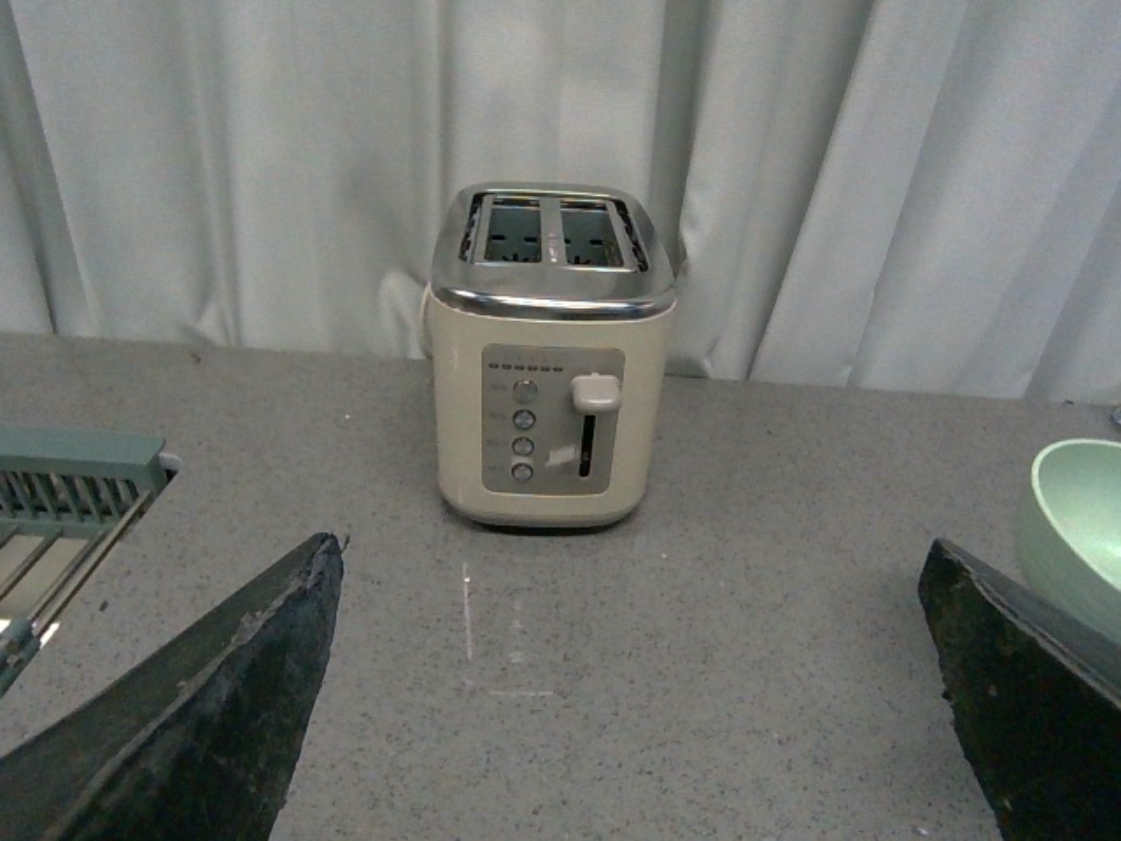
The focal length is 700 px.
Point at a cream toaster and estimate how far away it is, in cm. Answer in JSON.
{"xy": [550, 298], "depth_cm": 39.6}
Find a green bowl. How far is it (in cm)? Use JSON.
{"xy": [1069, 486], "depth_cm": 38.3}
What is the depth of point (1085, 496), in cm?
38.5
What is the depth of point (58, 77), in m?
0.569
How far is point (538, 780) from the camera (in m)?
0.352
